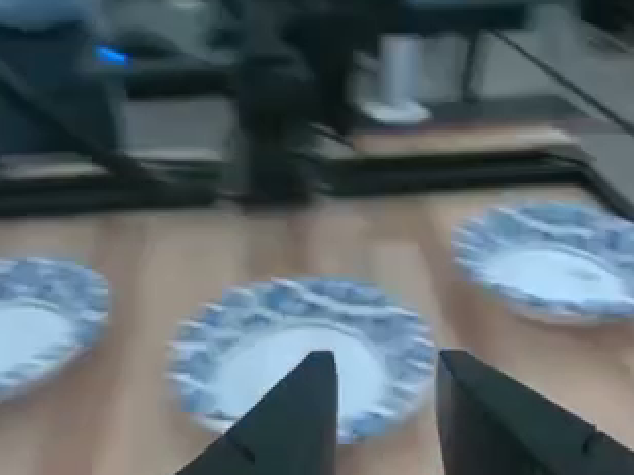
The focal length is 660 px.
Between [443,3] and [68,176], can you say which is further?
[443,3]

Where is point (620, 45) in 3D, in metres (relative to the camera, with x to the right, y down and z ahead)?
(2.063, -1.298, 4.491)

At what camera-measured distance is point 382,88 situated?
335.3 centimetres

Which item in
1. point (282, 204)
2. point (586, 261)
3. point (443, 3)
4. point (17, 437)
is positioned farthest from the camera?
point (443, 3)

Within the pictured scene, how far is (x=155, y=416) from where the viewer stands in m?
0.469

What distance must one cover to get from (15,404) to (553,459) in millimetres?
496

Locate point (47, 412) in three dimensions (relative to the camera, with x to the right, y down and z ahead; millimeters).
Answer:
(-195, 127, 475)

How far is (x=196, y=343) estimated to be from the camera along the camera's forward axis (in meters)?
0.483

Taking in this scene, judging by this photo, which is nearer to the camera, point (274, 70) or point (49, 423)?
point (49, 423)

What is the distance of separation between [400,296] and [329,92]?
0.565m

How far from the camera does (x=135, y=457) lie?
0.436m

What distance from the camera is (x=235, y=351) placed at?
20.13 inches

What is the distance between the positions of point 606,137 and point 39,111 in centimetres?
297.2

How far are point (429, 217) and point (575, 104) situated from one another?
10.297 feet

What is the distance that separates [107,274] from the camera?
2.089ft

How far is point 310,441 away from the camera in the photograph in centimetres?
7.2

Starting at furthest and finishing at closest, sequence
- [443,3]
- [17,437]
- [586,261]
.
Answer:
[443,3]
[586,261]
[17,437]

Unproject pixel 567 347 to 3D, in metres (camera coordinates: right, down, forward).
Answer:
(0.200, 0.088, 0.522)

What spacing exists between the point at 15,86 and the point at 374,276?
0.406 meters

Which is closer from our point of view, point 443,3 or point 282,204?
point 282,204

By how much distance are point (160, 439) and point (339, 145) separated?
19.81 inches

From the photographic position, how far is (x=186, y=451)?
1.443ft

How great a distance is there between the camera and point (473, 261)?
1.888 ft
